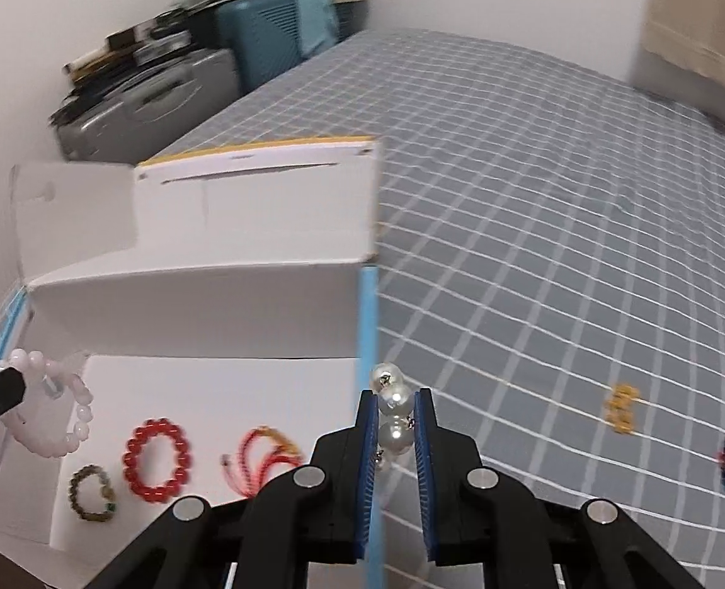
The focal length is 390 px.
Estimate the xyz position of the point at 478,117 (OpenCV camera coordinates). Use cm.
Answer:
(22.3, -35.5, 69.1)

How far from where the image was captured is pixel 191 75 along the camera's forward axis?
28.90 inches

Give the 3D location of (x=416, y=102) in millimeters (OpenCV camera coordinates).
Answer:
(106, -404, 740)

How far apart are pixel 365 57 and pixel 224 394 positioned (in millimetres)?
930

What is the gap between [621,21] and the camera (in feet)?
2.133

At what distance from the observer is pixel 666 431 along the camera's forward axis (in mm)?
264

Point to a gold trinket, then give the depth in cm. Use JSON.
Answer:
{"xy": [620, 408], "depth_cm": 28.6}

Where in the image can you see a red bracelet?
(159,460)

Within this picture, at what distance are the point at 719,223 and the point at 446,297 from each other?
57.6 cm

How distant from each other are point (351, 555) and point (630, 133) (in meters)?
0.921

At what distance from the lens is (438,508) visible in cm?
6.6

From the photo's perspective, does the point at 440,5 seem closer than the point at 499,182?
No

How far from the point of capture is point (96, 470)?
0.903 feet

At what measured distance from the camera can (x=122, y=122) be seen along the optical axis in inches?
25.24

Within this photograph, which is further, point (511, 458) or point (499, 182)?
point (499, 182)

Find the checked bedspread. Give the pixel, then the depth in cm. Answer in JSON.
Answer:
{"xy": [579, 213], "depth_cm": 48.9}

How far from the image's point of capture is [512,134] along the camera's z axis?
0.648 m

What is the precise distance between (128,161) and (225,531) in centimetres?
85.9

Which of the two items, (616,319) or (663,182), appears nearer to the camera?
(616,319)

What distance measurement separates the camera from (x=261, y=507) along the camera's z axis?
0.063 metres
